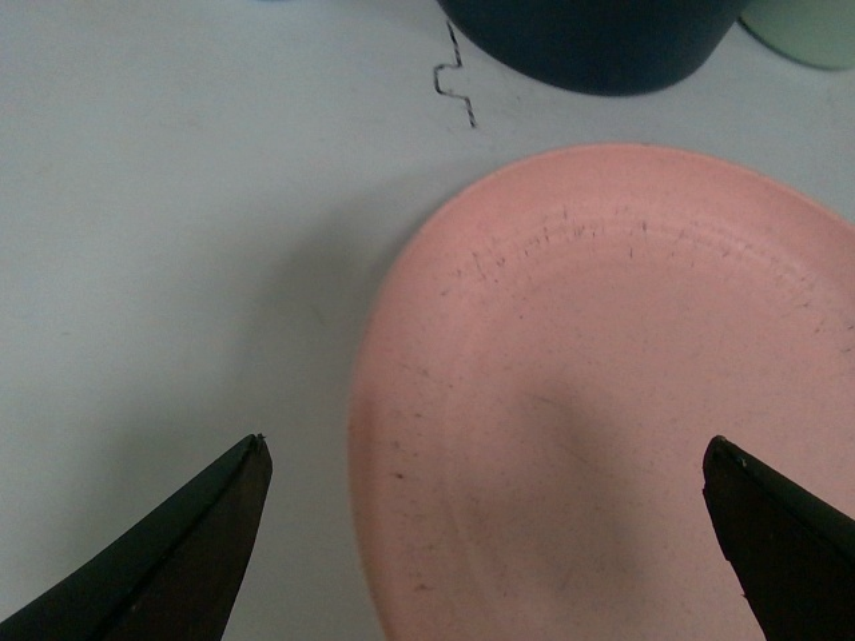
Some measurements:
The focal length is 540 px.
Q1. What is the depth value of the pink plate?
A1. approximately 18.0 cm

